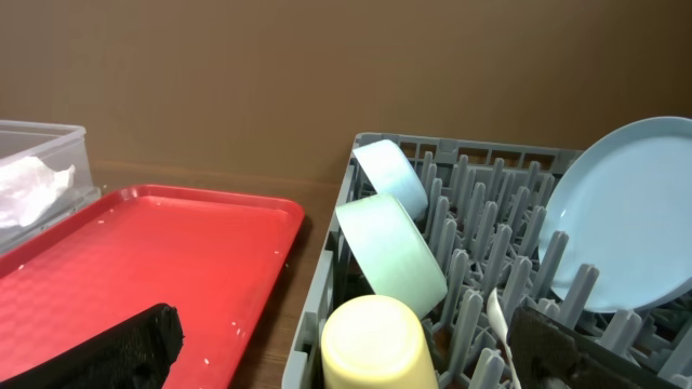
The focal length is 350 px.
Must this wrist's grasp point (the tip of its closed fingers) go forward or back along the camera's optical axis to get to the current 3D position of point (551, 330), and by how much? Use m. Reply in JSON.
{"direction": "back", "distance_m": 0.018}

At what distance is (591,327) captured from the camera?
0.304 m

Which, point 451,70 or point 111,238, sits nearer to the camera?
point 111,238

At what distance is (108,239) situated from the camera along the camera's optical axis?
0.440 metres

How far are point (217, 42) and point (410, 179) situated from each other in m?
0.395

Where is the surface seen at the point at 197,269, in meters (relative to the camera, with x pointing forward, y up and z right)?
(0.397, -0.086, -0.165)

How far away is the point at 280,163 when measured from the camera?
63.5 centimetres

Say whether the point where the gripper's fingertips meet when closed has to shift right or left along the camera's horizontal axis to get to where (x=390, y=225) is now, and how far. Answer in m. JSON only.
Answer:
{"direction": "right", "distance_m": 0.035}

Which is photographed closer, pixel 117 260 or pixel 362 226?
pixel 362 226

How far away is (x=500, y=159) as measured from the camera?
52.0 cm

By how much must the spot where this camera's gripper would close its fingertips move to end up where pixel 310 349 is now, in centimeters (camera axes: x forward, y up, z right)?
(11.6, -5.9, -1.9)

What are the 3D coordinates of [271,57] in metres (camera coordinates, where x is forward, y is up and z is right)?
(0.558, 0.217, -0.113)

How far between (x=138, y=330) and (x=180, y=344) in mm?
24

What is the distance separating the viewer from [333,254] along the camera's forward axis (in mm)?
272

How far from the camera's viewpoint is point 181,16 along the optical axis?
54.9 centimetres

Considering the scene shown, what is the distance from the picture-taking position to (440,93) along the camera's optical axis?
1.806 feet

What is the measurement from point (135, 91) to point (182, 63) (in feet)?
0.356

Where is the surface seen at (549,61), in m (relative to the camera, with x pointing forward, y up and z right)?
(0.513, 0.196, 0.306)

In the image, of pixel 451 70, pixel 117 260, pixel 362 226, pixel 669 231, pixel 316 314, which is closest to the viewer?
pixel 316 314

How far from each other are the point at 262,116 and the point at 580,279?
1.646 ft

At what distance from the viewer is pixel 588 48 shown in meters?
0.500

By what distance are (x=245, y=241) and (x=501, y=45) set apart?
45.7 cm

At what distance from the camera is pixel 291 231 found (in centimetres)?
46.7

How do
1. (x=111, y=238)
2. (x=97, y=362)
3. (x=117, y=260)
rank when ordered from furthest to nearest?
(x=111, y=238)
(x=117, y=260)
(x=97, y=362)

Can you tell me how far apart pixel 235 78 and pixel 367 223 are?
0.432 metres

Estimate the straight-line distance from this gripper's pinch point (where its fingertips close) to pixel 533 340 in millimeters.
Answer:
47
